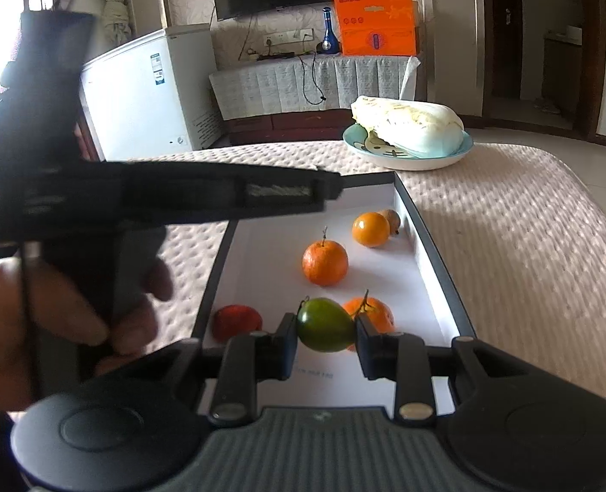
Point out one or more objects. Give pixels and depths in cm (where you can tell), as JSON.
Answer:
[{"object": "white-lined box", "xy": [422, 232], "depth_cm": 25.5}, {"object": "red fruit", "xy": [236, 323], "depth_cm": 21.5}, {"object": "orange", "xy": [373, 314]}]

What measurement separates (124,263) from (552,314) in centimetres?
29.3

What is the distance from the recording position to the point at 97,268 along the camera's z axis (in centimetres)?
10.5

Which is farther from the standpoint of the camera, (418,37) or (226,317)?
(418,37)

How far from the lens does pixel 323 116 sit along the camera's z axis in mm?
1719

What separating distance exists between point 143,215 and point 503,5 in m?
3.561

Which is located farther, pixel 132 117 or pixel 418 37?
pixel 132 117

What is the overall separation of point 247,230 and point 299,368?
17.0 cm

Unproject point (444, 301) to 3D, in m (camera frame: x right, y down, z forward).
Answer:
(0.099, 0.040, 0.206)

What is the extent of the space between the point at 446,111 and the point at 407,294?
288 mm

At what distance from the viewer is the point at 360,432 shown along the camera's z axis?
50 millimetres

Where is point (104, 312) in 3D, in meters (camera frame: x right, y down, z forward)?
(-0.085, 0.028, 0.114)

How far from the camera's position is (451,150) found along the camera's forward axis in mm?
399

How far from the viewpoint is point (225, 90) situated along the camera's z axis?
5.754 ft

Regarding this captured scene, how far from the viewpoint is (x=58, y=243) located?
0.293ft

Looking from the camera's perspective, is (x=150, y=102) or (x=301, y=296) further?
(x=150, y=102)

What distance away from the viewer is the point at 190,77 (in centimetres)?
167.0

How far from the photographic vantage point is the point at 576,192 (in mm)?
323
